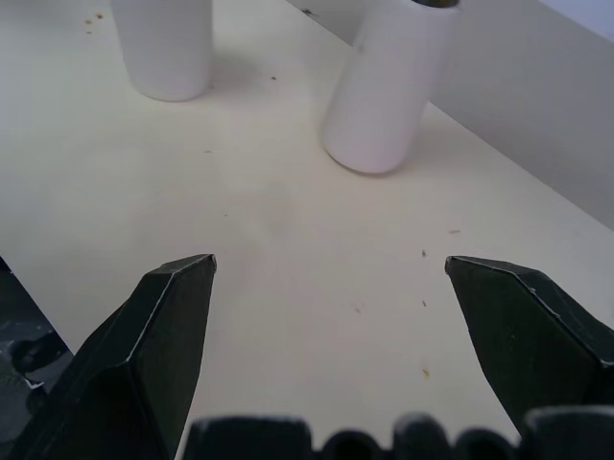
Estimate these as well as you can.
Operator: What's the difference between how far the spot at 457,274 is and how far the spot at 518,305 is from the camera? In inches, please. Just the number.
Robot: 1.0
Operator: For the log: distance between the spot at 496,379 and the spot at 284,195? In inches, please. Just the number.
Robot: 9.9
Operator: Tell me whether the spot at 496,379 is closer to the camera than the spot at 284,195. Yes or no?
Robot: Yes.
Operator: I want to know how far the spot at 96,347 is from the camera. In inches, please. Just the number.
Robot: 2.4
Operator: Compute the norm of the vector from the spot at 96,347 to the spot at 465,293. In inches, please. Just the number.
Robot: 3.2
